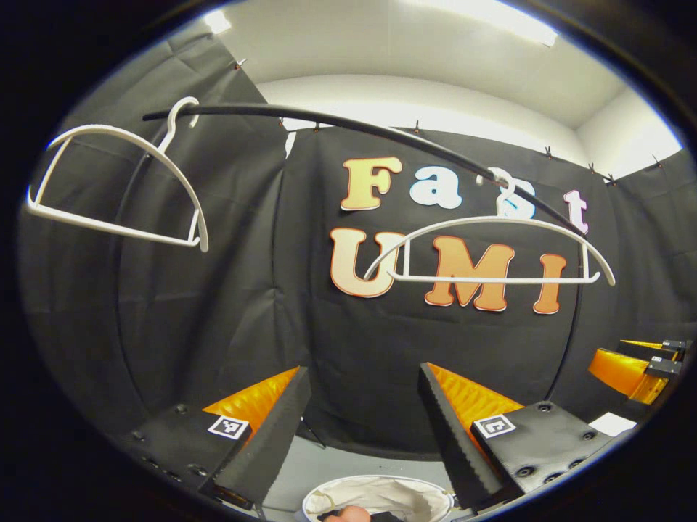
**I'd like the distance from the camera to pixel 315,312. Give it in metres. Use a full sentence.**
The distance between the lens and pixel 315,312 is 1.048 metres.

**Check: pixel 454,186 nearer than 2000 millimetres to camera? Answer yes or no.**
yes

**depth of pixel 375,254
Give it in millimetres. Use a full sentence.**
The range from the camera to pixel 375,254 is 985 millimetres.

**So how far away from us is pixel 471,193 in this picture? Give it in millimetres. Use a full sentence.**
The depth of pixel 471,193 is 888 millimetres.

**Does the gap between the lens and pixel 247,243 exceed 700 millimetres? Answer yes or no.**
yes

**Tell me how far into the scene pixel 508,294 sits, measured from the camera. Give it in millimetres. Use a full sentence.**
Pixel 508,294 has a depth from the camera of 750 millimetres.

